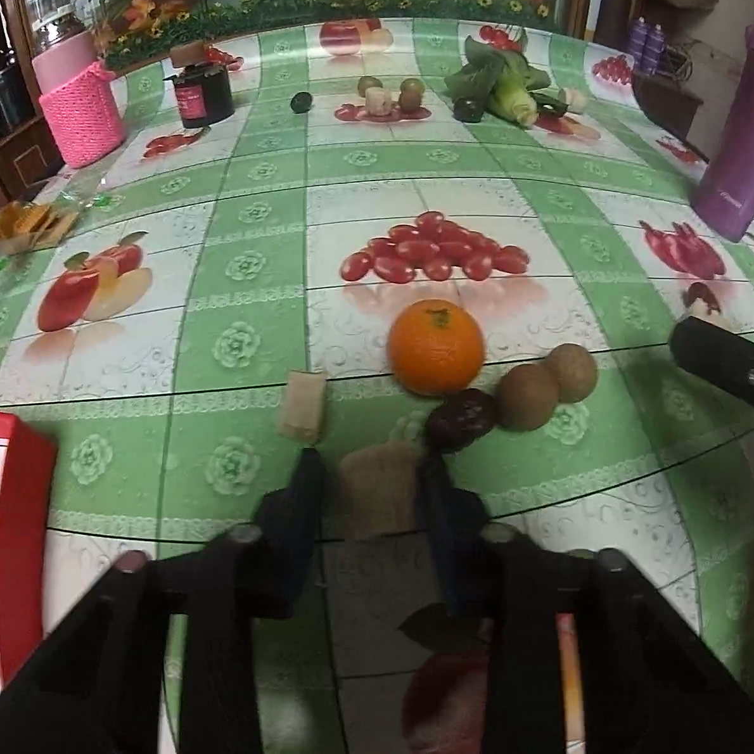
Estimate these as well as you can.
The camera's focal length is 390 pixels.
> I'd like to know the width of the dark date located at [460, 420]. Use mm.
17mm.
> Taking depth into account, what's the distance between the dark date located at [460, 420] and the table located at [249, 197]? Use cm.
18.8cm.
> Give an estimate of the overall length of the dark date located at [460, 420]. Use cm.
2.8cm.
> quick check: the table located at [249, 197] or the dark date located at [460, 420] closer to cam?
The dark date.
